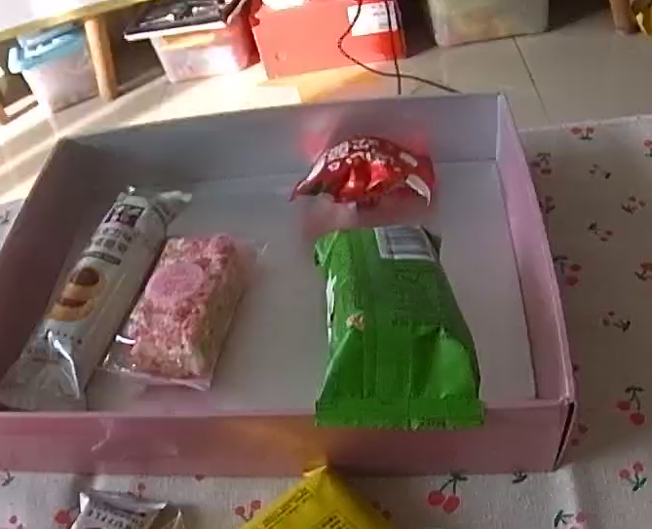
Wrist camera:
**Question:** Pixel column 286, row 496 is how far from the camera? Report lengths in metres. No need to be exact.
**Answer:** 0.25 m

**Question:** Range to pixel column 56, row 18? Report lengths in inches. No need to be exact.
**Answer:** 42 in

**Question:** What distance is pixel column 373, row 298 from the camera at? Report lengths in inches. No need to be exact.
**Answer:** 10 in

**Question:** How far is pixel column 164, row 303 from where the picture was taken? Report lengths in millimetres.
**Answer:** 307 mm

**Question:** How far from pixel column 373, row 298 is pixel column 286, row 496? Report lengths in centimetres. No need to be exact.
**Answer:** 8 cm

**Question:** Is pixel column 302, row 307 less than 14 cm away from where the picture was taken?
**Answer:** no

